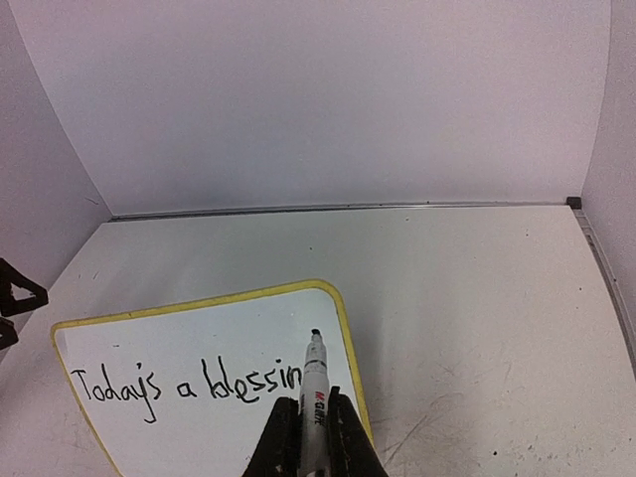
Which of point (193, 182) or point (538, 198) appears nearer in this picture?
point (538, 198)

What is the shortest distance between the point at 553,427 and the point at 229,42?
2.305 feet

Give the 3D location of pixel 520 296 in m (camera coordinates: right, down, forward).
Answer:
(0.283, 0.078, 0.399)

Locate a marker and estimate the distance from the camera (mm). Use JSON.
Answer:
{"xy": [314, 397], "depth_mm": 89}

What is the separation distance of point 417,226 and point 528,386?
1.029 ft

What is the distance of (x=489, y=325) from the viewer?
38.3cm

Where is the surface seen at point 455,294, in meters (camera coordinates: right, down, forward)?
(0.196, 0.075, 0.432)

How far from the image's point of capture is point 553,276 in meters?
0.40

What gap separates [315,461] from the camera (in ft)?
0.22

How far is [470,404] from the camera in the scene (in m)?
0.32

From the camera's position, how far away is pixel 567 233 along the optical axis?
1.491 ft

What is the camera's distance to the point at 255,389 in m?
0.25

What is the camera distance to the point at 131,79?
1.916 feet

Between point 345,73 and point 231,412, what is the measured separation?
1.606 ft

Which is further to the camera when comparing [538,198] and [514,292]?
[538,198]

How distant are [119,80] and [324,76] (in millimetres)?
437

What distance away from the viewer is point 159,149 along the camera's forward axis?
2.289 ft
